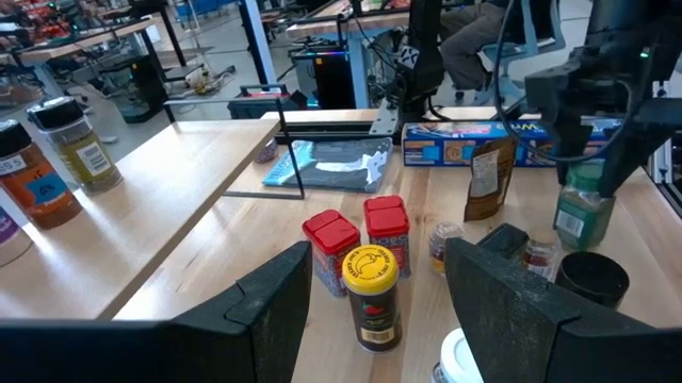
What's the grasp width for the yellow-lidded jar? Maybe 4.2 cm.
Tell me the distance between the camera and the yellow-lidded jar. Roughly 29.4 cm.
